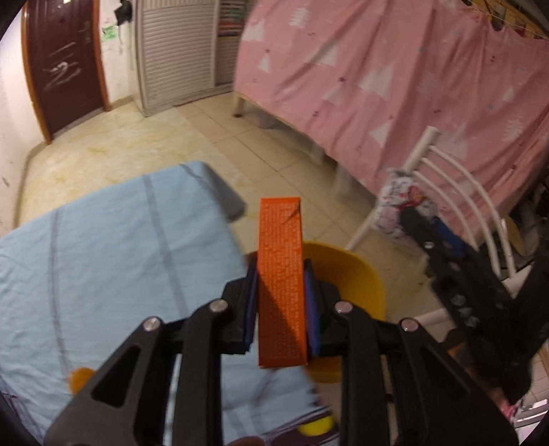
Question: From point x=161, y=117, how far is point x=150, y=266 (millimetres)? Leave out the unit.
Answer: 1973

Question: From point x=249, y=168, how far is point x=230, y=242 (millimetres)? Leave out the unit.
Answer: 1226

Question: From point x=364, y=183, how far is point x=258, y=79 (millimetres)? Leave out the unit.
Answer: 1028

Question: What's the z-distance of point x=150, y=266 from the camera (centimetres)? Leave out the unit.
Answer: 19.8

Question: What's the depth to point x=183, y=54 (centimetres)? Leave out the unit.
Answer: 140.6

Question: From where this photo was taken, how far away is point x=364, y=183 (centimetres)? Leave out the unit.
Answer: 115.2

